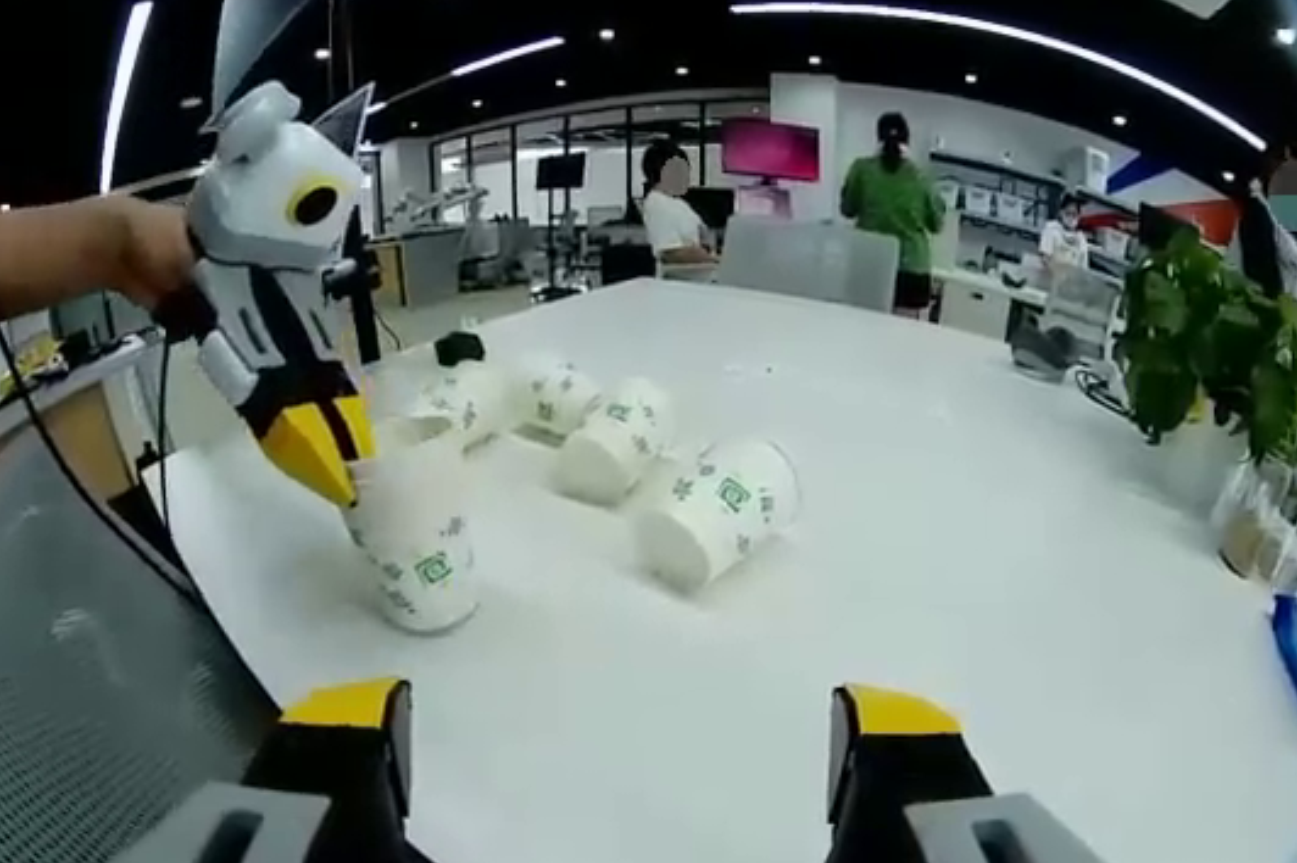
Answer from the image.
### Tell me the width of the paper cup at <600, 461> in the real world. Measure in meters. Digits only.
0.057

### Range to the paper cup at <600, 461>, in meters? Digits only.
0.339

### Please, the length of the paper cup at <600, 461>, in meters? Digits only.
0.099

